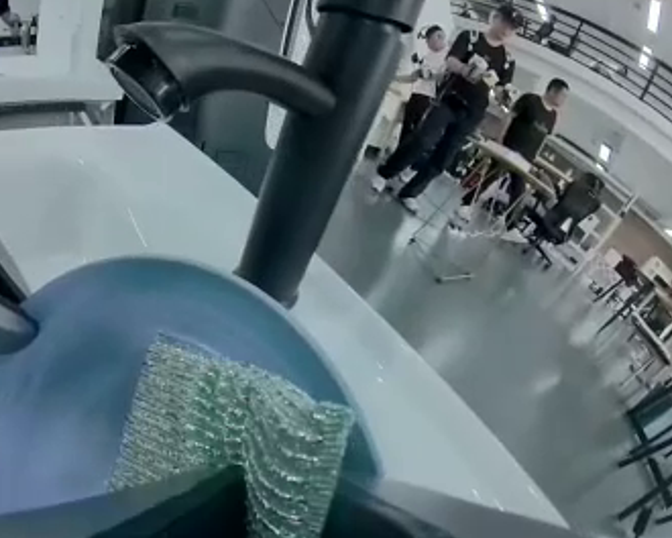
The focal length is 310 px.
[INFO] point (459, 384) distance from lens: 39.8 inches.
[INFO] dist point (552, 204) to point (102, 86): 153.0 inches.
[INFO] dist point (51, 121) to point (271, 341): 31.3 inches.
[INFO] nearer to lens (point (349, 162) / point (271, 341)): Point (271, 341).
[INFO] point (263, 306)-to-point (102, 86) depth gap: 15.6 inches.
[INFO] camera depth of point (552, 204): 122.8 inches.
